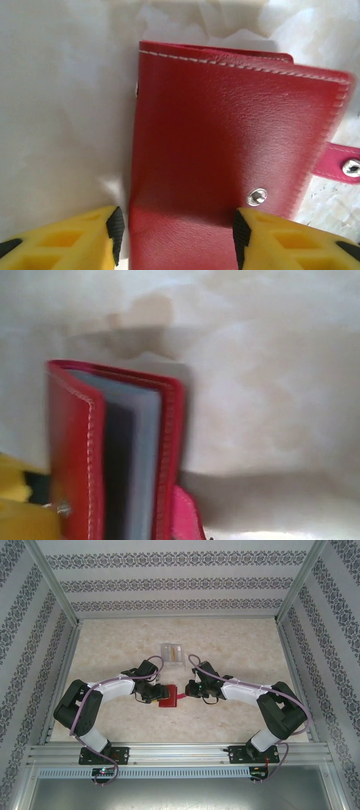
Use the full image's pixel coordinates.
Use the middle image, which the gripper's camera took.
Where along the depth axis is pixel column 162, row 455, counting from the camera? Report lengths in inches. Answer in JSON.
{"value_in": 5.3}
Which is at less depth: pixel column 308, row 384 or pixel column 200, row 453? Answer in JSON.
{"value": "pixel column 308, row 384"}
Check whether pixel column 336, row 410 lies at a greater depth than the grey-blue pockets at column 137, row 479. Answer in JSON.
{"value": false}
